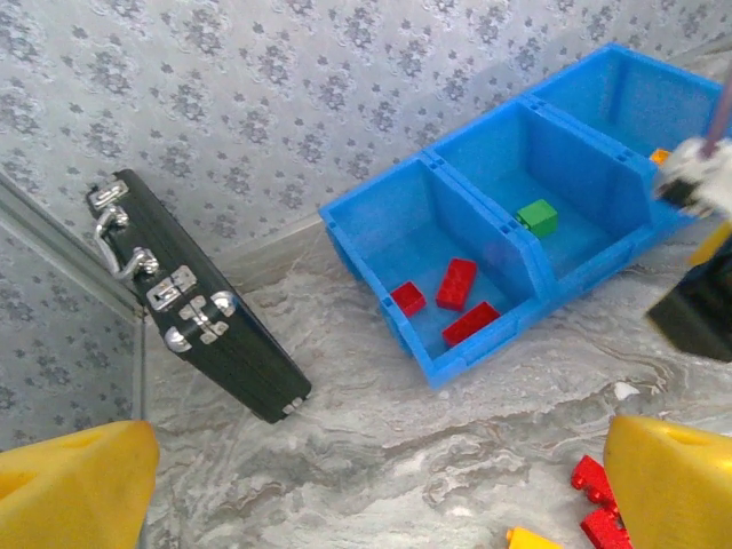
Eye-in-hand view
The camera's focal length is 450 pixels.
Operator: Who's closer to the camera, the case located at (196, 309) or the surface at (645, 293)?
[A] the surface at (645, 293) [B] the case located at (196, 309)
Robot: B
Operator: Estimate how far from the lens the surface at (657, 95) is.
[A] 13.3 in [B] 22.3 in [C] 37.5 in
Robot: B
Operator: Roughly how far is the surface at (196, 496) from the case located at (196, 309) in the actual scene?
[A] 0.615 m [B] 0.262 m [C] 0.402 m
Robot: B
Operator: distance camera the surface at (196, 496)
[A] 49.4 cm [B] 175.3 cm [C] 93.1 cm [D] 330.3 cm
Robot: A
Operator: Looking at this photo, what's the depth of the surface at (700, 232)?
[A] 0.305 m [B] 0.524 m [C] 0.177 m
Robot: B
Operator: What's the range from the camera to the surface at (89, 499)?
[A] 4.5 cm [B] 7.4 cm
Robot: B
